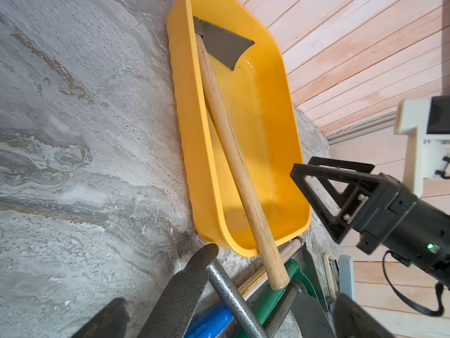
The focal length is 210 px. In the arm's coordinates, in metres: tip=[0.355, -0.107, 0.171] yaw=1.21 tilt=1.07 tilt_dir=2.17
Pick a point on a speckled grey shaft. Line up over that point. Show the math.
Speckled grey shaft: pixel (223, 285)
Where the gripper would land: (109, 283)
Gap right in the picture ≈ 0.107 m
Gap up in the picture ≈ -0.007 m
Picture right, in the arm's axes = (cos(yaw), sin(yaw)) = (cos(1.21), sin(1.21)) = (0.353, 0.936)
Picture up, in the arm's axes = (-sin(yaw), cos(yaw)) = (-0.936, 0.353)
Move = gap right · picture right + gap up · picture up = 0.107 · (0.353, 0.936) + (-0.007) · (-0.936, 0.353) = (0.044, 0.098) m
Goal = tip + move = (0.355, -0.107) + (0.044, 0.098) = (0.399, -0.009) m
Distance to move = √(0.044² + 0.098²) = 0.107 m
Lined up to begin with (within 0.02 m)? 0.107 ≥ 0.02, so no
